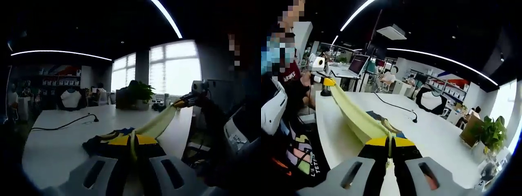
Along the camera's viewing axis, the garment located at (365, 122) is 14.5 centimeters out.
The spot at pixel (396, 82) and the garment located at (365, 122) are 379.9 centimeters apart.
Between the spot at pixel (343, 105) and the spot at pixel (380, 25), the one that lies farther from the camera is the spot at pixel (380, 25).
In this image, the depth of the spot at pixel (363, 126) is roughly 13.8 centimeters.
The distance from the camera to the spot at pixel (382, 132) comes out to 13.0 centimeters.
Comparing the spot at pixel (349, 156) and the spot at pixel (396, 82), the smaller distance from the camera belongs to the spot at pixel (349, 156).
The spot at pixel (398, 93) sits 376.9 centimeters from the camera.
